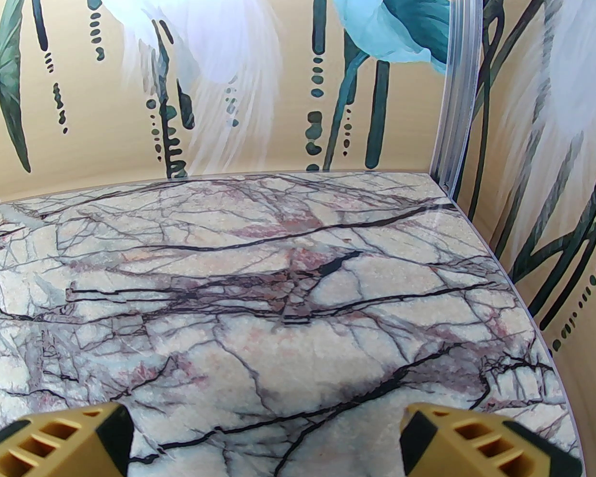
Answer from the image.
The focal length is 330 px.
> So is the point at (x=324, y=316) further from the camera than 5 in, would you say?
yep
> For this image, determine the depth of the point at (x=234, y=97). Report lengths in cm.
38.0 cm
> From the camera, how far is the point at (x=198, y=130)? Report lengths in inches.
15.8 in
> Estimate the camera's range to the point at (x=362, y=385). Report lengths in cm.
19.3 cm
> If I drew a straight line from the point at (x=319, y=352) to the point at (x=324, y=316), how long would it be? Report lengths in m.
0.032 m
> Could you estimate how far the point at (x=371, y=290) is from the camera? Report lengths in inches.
10.2 in
